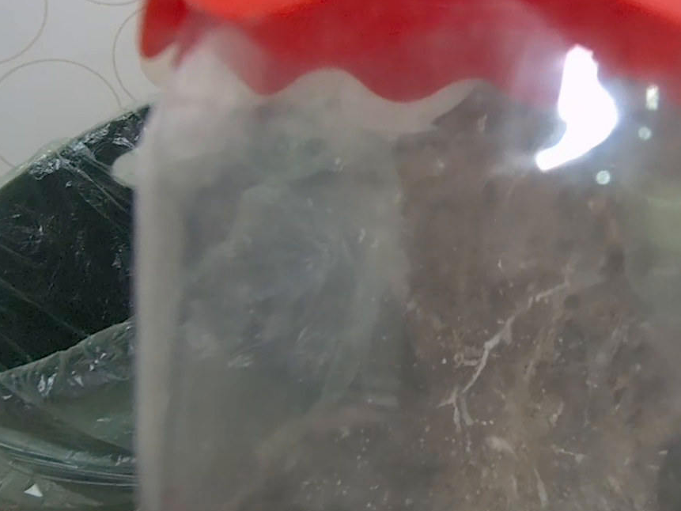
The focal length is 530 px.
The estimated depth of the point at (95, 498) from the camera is 25.6 cm.
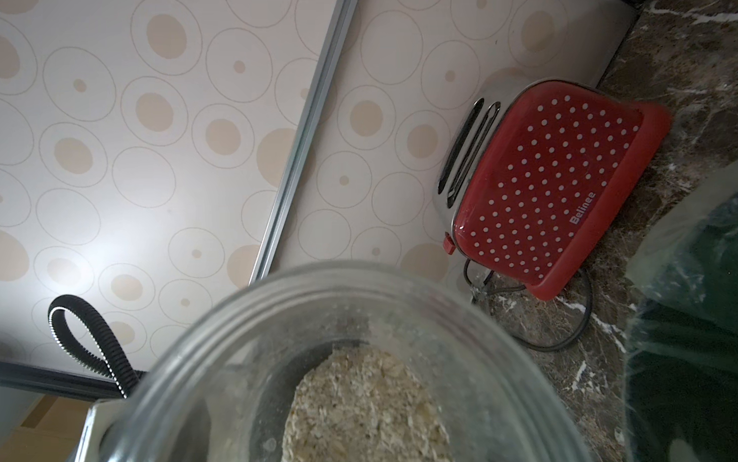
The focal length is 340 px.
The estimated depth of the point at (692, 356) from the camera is 18.2 cm.
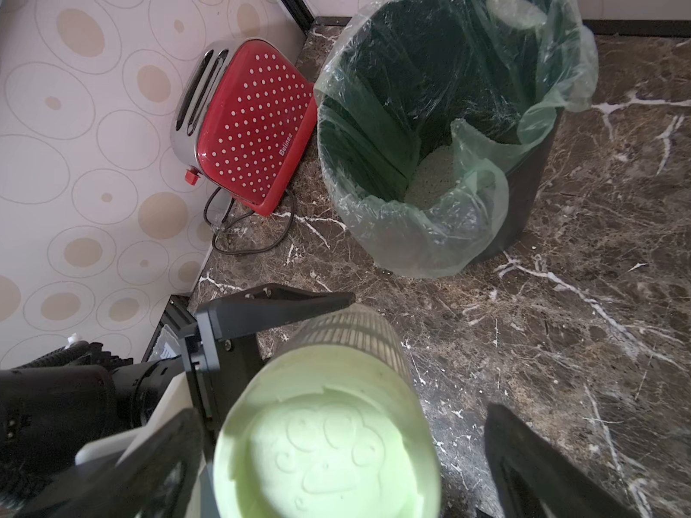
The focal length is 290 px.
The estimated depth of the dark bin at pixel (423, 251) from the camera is 21.4 cm.
